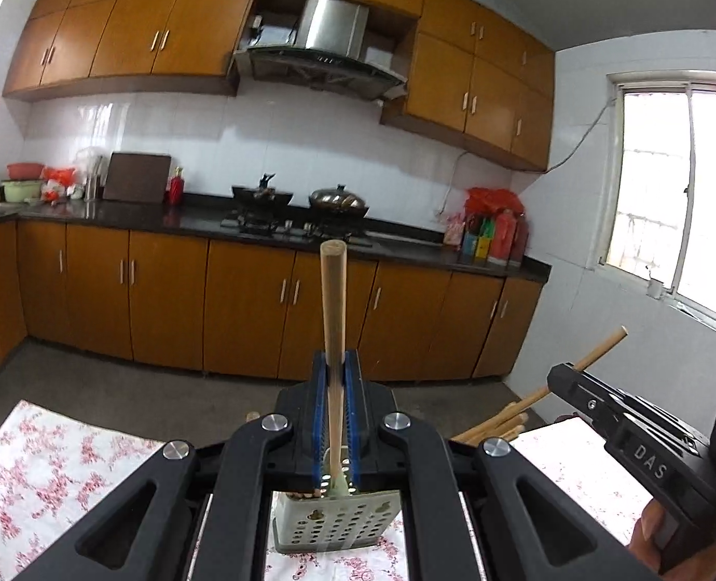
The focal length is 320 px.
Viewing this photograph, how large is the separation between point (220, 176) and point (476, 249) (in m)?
1.615

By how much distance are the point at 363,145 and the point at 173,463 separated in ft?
6.347

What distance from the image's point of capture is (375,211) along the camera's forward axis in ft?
6.294

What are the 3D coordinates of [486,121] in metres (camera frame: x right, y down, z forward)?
(0.756, -0.957, 1.543)

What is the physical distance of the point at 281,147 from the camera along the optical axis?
1643 mm

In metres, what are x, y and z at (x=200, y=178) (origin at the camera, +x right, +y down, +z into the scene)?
(-0.880, -0.630, 1.567)

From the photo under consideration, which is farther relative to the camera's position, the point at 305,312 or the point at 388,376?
the point at 388,376

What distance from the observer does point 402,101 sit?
144.3 cm

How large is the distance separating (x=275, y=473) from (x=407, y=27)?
2.050 metres

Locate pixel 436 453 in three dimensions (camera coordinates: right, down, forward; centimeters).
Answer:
(1.8, 3.7, 6.5)

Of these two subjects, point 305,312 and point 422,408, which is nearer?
point 305,312

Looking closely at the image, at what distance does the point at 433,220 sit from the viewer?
6.688 ft

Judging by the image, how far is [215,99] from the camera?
4.727 feet

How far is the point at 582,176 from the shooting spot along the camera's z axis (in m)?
1.485

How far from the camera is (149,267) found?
115.1cm

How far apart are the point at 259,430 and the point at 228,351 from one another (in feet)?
4.800

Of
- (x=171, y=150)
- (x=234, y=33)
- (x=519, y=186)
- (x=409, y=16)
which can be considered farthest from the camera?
(x=519, y=186)

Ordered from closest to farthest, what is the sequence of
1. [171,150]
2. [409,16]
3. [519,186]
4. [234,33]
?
[234,33] < [409,16] < [171,150] < [519,186]

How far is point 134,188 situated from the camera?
140.5 centimetres

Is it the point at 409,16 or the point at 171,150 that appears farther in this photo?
the point at 171,150

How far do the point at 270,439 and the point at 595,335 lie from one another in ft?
6.117

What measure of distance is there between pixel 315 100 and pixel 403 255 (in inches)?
40.94

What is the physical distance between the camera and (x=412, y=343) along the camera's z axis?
1637 mm
